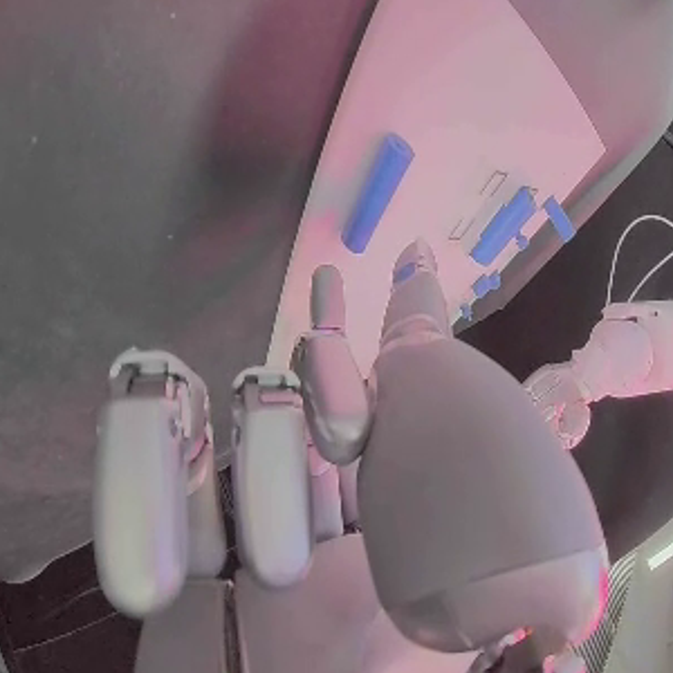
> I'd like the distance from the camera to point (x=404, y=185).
153 millimeters
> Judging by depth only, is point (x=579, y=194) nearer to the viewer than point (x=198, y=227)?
no
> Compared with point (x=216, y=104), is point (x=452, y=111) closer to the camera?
no
